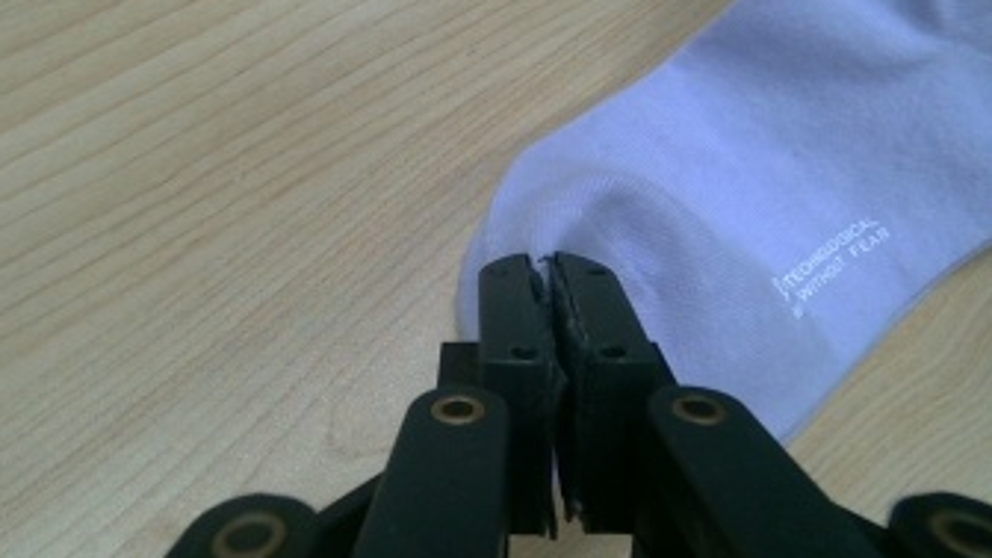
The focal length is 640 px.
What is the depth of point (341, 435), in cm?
13.4
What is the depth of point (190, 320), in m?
0.141
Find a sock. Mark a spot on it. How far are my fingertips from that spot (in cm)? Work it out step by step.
Where the fingertips would meet: pixel (530, 314), depth ≈ 11.4 cm
Sock: pixel (860, 134), depth ≈ 14.9 cm
Ahead = object depth - fingertip depth = 14.9 - 11.4 = 3.5 cm
Right of the fingertips ≈ 8.1 cm
Down from the fingertips ≈ -4.0 cm
Total distance = √(ahead² + right² + down²) = √(3.5² + 8.1² + (-4.0)²) = 9.7 cm
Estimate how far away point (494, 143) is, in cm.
16.4
